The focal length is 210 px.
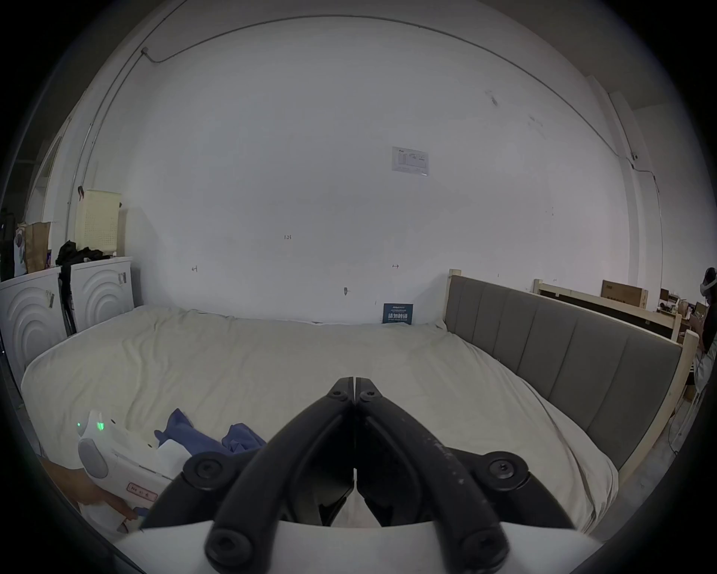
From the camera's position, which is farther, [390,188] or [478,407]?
[390,188]

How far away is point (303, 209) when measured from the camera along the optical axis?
3.590 feet

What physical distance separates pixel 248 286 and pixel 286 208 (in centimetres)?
49.4

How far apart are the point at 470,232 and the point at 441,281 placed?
1.205 ft

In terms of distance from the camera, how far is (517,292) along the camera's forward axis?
0.606 m

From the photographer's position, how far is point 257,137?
990 mm

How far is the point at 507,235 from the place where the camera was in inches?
47.38

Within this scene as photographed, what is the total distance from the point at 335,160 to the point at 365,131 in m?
0.267

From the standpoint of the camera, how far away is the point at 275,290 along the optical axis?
1147mm

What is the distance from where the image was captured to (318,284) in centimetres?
116.4

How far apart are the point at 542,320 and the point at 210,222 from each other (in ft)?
5.376

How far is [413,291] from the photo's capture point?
1.214m

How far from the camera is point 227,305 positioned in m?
1.134

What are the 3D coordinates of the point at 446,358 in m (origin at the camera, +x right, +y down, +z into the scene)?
(0.335, 0.269, 0.737)

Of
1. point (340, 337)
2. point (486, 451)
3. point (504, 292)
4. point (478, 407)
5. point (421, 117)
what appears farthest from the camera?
point (421, 117)

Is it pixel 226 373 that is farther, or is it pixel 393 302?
pixel 393 302

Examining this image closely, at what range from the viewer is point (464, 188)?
44.75 inches

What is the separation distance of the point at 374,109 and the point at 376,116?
5.8cm

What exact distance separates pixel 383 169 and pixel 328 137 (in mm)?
378

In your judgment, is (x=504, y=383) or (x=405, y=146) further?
(x=405, y=146)

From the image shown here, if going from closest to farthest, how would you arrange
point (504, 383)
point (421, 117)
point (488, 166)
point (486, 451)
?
point (486, 451) < point (504, 383) < point (421, 117) < point (488, 166)

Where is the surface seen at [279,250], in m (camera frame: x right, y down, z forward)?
(-0.441, -0.205, 1.118)

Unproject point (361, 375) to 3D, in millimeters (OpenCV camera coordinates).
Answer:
(10, 278, 636)
